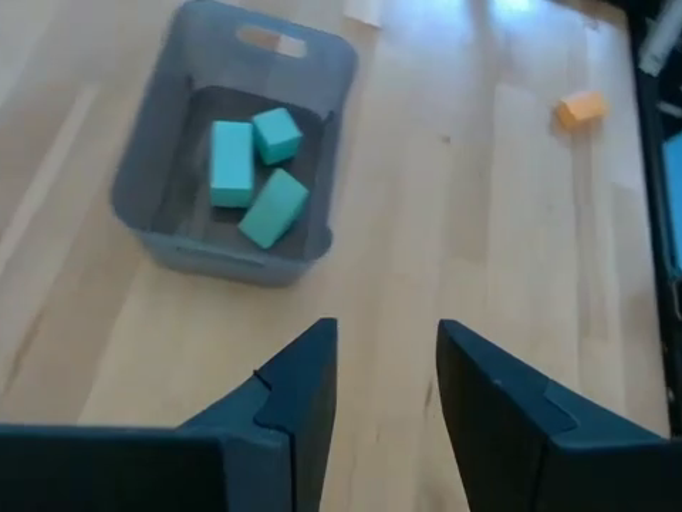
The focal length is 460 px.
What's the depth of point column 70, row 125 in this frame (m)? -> around 0.376 m
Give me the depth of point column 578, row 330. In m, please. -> around 0.425 m
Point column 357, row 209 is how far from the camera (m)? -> around 0.413 m
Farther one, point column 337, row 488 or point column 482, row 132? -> point column 482, row 132
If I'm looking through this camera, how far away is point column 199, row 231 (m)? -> around 0.369 m
